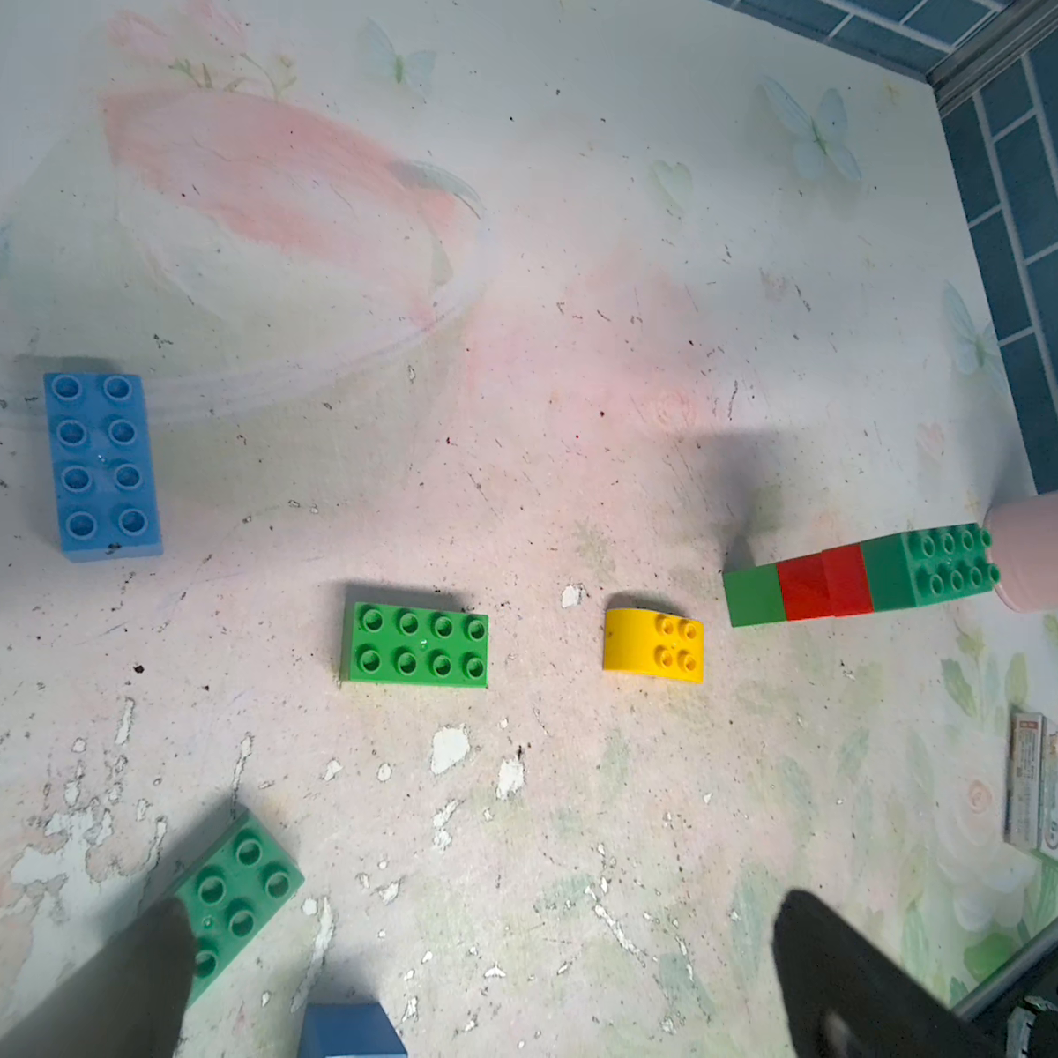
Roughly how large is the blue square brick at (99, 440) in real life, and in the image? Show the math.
Physical size ≈ 6.5 cm
Edges: (93, 373), (112, 557)
Apparent size = √((112 - 93)² + (557 - 373)²) = 185 px
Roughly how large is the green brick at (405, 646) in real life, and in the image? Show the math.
Physical size ≈ 6.2 cm
Edges: (348, 641), (486, 653)
Apparent size = √((486 - 348)² + (653 - 641)²) = 139 px
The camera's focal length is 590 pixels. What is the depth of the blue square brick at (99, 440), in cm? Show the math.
Distance from the camera = focal length × physical size / apparent size = 590 × 6.5 / 185 = 20.7 cm
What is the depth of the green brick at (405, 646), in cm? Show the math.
Distance from the camera = focal length × physical size / apparent size = 590 × 6.2 / 139 = 26.3 cm
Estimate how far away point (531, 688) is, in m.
0.302
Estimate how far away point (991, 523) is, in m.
0.507
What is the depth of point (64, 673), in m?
0.222
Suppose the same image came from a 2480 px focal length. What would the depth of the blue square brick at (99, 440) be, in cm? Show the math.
Distance from the camera = focal length × physical size / apparent size = 2480 × 6.5 / 185 = 87.1 cm
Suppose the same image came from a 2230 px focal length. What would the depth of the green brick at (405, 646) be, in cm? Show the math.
Distance from the camera = focal length × physical size / apparent size = 2230 × 6.2 / 139 = 99.5 cm
